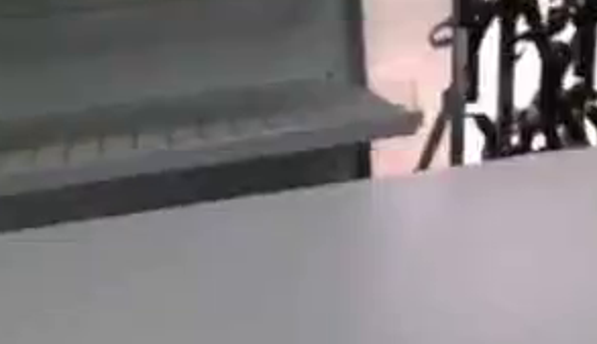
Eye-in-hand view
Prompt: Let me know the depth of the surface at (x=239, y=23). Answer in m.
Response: It's roughly 1.409 m from the lens.

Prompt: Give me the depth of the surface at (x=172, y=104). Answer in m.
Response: The depth is 1.353 m.

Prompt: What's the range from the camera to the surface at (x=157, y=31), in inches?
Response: 53.9 in, roughly.

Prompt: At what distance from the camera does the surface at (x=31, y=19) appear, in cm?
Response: The surface at (x=31, y=19) sits about 130.5 cm away.

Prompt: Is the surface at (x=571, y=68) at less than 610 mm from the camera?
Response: no

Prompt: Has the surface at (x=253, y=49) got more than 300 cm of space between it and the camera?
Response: no

